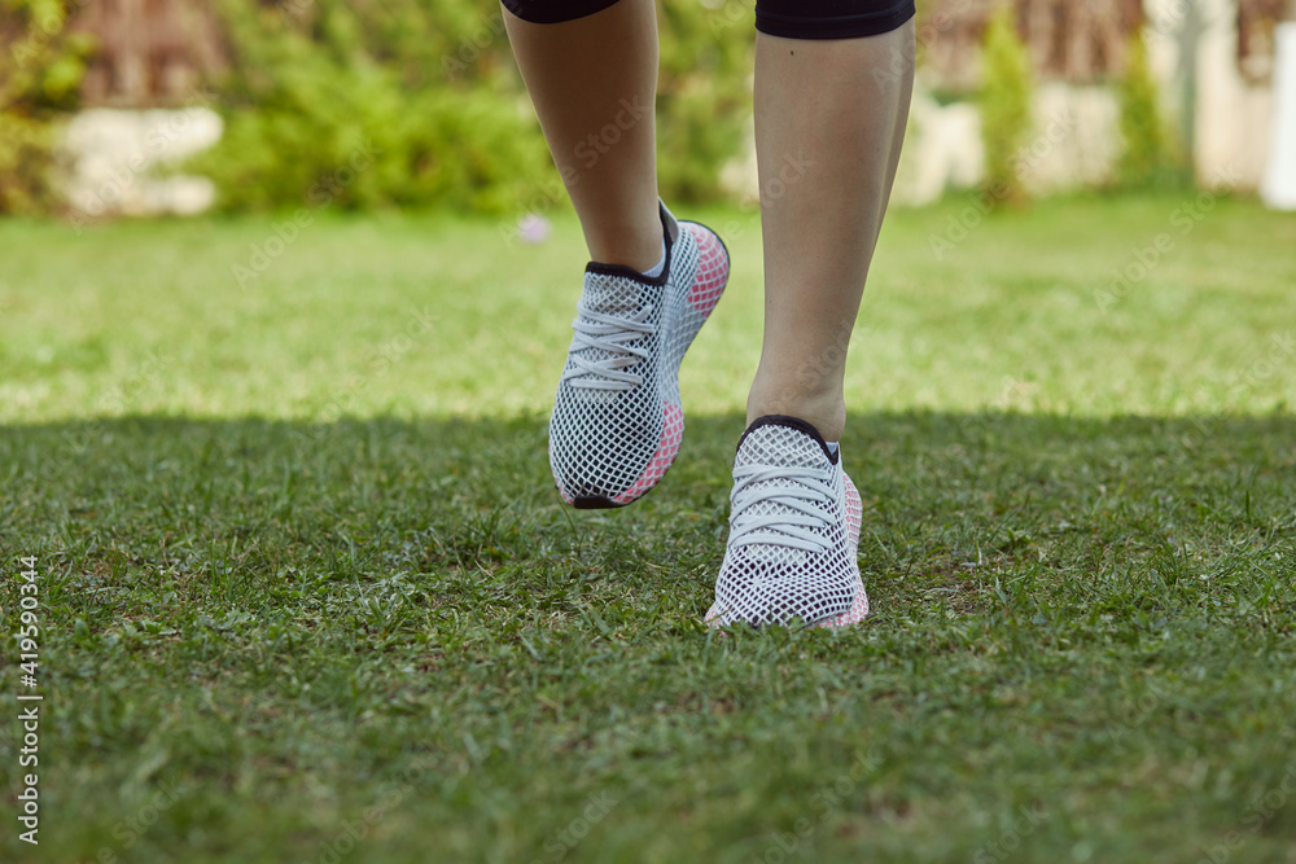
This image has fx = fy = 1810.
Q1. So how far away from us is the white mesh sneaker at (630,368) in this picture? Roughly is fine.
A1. 1.2 m.

